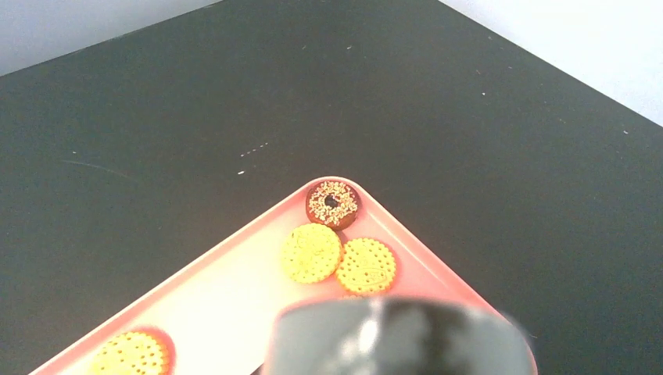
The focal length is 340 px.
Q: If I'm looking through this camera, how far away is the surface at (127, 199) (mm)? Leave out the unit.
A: 295
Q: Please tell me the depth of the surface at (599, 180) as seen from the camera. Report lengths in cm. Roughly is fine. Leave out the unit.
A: 33
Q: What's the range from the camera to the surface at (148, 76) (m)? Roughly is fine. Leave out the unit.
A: 0.39
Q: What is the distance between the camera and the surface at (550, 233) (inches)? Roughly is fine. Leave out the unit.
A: 12
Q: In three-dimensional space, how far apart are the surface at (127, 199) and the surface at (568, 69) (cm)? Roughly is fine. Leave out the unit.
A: 55
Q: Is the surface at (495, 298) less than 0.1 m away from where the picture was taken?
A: No.
